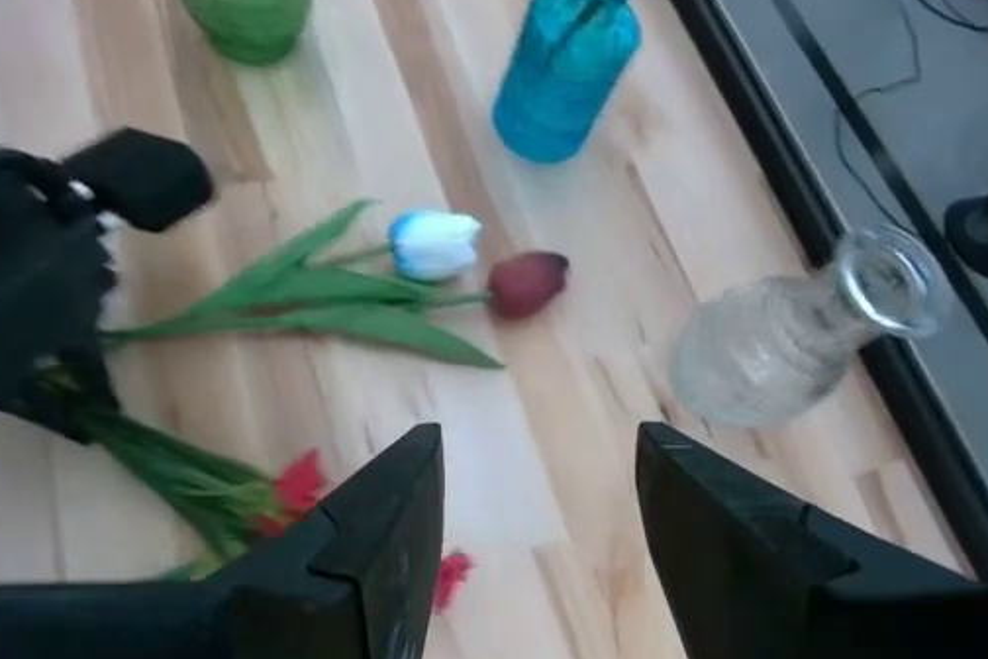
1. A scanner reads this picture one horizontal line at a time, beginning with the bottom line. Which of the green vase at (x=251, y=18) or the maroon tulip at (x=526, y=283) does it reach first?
The maroon tulip
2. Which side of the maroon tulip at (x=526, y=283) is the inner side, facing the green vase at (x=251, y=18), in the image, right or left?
Left
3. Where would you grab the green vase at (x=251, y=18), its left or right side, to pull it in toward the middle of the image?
Right
